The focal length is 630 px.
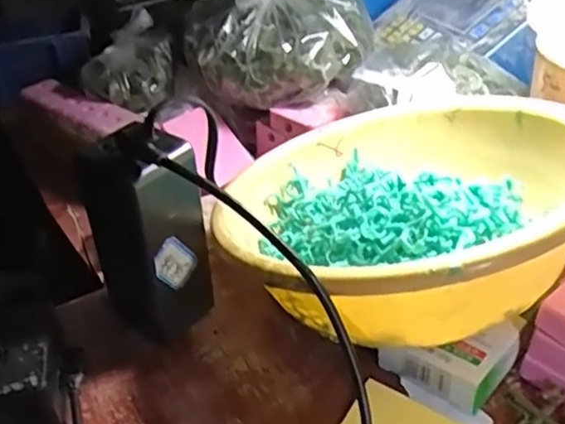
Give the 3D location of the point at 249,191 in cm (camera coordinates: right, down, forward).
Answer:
(-2.3, -1.4, 44.1)

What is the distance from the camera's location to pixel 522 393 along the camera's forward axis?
0.35m

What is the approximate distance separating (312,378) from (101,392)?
12.7 cm

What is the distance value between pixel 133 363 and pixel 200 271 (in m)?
0.07

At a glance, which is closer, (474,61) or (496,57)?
(474,61)

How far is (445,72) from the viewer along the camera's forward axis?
1.649 ft

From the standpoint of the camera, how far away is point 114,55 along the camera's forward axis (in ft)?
1.97

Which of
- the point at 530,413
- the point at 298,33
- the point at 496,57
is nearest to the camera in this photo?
the point at 530,413

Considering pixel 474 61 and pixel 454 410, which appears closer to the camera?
pixel 454 410

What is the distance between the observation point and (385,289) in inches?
11.36

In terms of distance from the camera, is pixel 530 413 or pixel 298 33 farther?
pixel 298 33

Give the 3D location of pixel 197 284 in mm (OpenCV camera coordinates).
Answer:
(-54, 46, 395)

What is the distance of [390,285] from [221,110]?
33.9cm

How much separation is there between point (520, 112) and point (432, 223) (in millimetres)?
128

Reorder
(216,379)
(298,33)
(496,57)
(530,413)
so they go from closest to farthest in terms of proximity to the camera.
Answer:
(530,413) < (216,379) < (298,33) < (496,57)

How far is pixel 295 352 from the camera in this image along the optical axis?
0.39m

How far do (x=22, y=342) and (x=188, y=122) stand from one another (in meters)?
0.29

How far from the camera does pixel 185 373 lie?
380 mm

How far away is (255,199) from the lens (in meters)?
0.44

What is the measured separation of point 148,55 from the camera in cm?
59.7

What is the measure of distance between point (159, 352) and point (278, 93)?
0.25 metres

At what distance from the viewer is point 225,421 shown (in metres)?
0.35

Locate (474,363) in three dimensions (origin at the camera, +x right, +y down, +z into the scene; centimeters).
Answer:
(10.4, 8.2, 34.5)
